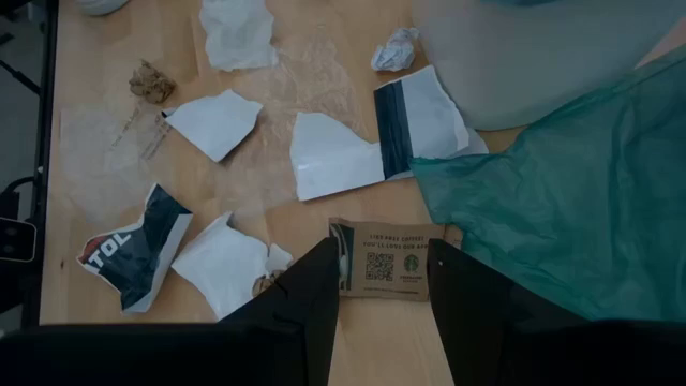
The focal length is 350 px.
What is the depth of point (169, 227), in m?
0.323
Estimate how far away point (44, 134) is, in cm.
42.6
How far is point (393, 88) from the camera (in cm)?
32.5
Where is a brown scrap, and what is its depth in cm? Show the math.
Pixel: (153, 86)
Endpoints: (134, 73), (166, 97)
Span in the image = sqrt((166 - 134)^2 + (97 - 73)^2) = 40 px
True span: about 4.4 cm
Distance from the camera = focal length * true span / span in the image = 350 * 4.4 / 40 = 38.5 cm
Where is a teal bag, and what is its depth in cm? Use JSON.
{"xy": [565, 207], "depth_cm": 24.8}
